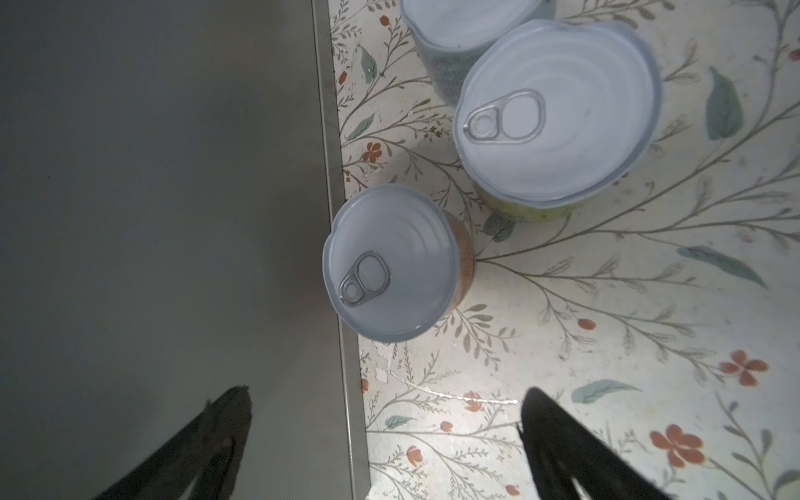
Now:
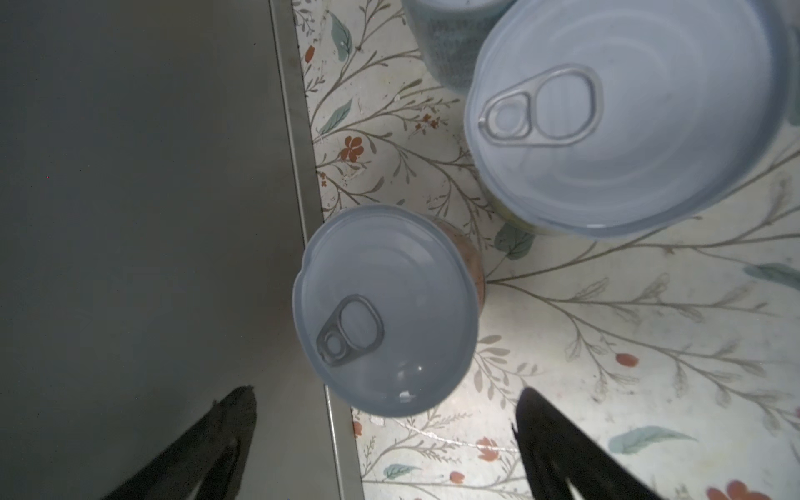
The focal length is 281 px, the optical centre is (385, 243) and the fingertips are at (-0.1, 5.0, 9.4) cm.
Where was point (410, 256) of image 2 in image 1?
[412, 224]
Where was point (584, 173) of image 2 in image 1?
[534, 163]
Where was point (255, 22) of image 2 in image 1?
[303, 53]
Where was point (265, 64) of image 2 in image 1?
[309, 85]
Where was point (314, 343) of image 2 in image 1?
[337, 289]
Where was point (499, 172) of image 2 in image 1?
[478, 164]
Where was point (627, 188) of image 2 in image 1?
[562, 173]
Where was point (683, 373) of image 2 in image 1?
[630, 334]
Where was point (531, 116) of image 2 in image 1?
[499, 124]
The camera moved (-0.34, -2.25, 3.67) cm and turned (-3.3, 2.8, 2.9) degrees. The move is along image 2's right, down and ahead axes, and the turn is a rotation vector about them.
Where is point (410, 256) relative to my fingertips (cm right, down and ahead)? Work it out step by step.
In image 1: (412, 224)
Lens distortion: small
With the camera's turn undone = (412, 224) rotated by (3.3, -2.8, -2.9) degrees = (397, 207)
Parallax in y = 207 - 256 = -49 px
Pixels from centre = 207 - 243 = -36 px
Depth = (focal length · move down - pixels from centre · move ahead) / parallax = (281 · (-2.25) - (-36) · 3.67) / (-49) = (-632.25 - (-132.12)) / (-49) = -500.13 / (-49) = 10.2 cm
Right of the camera = (x - centre x) · depth / focal length = (410 - 385) · 10.2 / 281 = 0.9 cm
Down from the camera = (y - centre y) · depth / focal length = (256 - 243) · 10.2 / 281 = 0.5 cm
From the fingertips = (right, down, depth) - fingertips = (0.9, 0.5, 10.2) - (-0.1, 5.0, 9.4) = (1.0, -4.5, 0.8) cm
Would closing now pinch that exact spot? no
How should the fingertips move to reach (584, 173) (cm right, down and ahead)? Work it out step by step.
In image 1: (534, 163)
Lens distortion: small
With the camera's turn undone = (534, 163) rotated by (3.3, -2.8, -2.9) degrees = (515, 140)
Parallax in x = 515 - 584 = -69 px
Pixels from centre = 515 - 385 = 130 px
Depth = (focal length · move right - pixels from centre · move ahead) / parallax = (281 · (-0.34) - 130 · 3.67) / (-69) = (-95.54 - 477.1) / (-69) = -572.64 / (-69) = 8.3 cm
Right of the camera ≈ 5.9 cm
Down from the camera ≈ -1.9 cm
From the fingertips = (right, down, depth) - fingertips = (5.9, -1.9, 8.3) - (-0.1, 5.0, 9.4) = (6.0, -6.9, -1.1) cm
Would closing now pinch that exact spot? no
